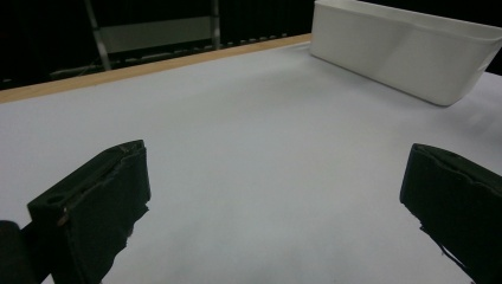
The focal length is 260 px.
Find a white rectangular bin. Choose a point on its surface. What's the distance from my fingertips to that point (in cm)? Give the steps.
Where the fingertips would meet: pixel (272, 159), depth ≈ 11.4 cm
White rectangular bin: pixel (407, 50), depth ≈ 36.0 cm
Forward = object depth - fingertip depth = 36.0 - 11.4 = 24.6 cm
Right of the fingertips ≈ 21.2 cm
Down from the fingertips ≈ -13.7 cm
Distance = √(forward² + right² + down²) = √(24.6² + 21.2² + (-13.7)²) = 35.2 cm
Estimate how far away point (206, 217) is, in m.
0.20
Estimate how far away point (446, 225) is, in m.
0.07
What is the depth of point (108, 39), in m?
1.50
